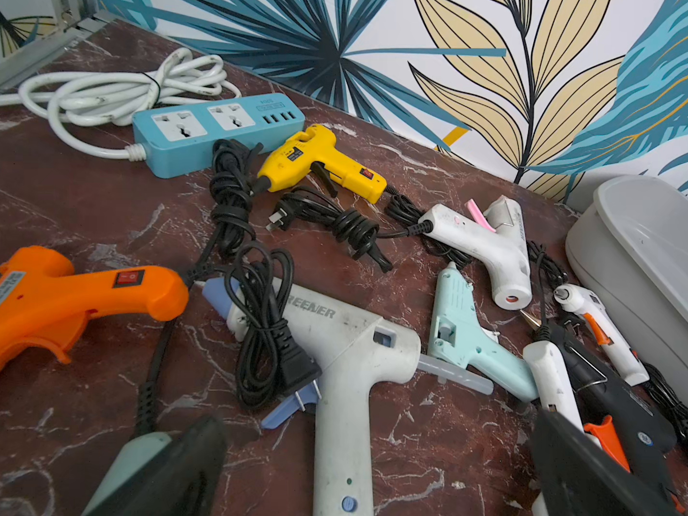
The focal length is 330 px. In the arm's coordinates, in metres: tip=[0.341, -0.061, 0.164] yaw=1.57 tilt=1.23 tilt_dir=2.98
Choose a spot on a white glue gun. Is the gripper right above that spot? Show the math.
White glue gun: at (577, 300)
Where the gripper would land: (274, 490)
Error right in the picture ≈ 0.294 m
Error up in the picture ≈ 0.173 m
Picture right, in the arm's axes = (cos(yaw), sin(yaw)) = (cos(1.57), sin(1.57)) = (0.001, 1.000)
Picture up, in the arm's axes = (-sin(yaw), cos(yaw)) = (-1.000, 0.001)
Move = error right × picture right + error up × picture up = 0.294 × (0.001, 1.000) + 0.173 × (-1.000, 0.001) = (-0.173, 0.294) m
New position = tip + move = (0.341, -0.061) + (-0.173, 0.294) = (0.168, 0.233) m
Length of the move = √((-0.173)² + 0.294²) = 0.341 m
Lined up (within 0.02 m)? 0.341 ≥ 0.02, so no
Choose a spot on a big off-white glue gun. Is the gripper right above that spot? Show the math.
Big off-white glue gun: at (364, 350)
Where the gripper would land: (274, 490)
Error right in the picture ≈ 0.041 m
Error up in the picture ≈ 0.075 m
Picture right, in the arm's axes = (cos(yaw), sin(yaw)) = (cos(1.57), sin(1.57)) = (0.001, 1.000)
Picture up, in the arm's axes = (-sin(yaw), cos(yaw)) = (-1.000, 0.001)
Move = error right × picture right + error up × picture up = 0.041 × (0.001, 1.000) + 0.075 × (-1.000, 0.001) = (-0.075, 0.041) m
New position = tip + move = (0.341, -0.061) + (-0.075, 0.041) = (0.266, -0.020) m
Length of the move = √((-0.075)² + 0.041²) = 0.085 m
Lined up (within 0.02 m)? 0.085 ≥ 0.02, so no
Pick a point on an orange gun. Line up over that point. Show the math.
Orange gun: at (38, 308)
Where the gripper would land: (274, 490)
Error right in the picture ≈ -0.148 m
Error up in the picture ≈ 0.068 m
Picture right, in the arm's axes = (cos(yaw), sin(yaw)) = (cos(1.57), sin(1.57)) = (0.001, 1.000)
Picture up, in the arm's axes = (-sin(yaw), cos(yaw)) = (-1.000, 0.001)
Move = error right × picture right + error up × picture up = -0.148 × (0.001, 1.000) + 0.068 × (-1.000, 0.001) = (-0.068, -0.148) m
New position = tip + move = (0.341, -0.061) + (-0.068, -0.148) = (0.273, -0.209) m
Length of the move = √((-0.068)² + (-0.148)²) = 0.163 m
Lined up before moving (within 0.02 m)? 0.163 ≥ 0.02, so no
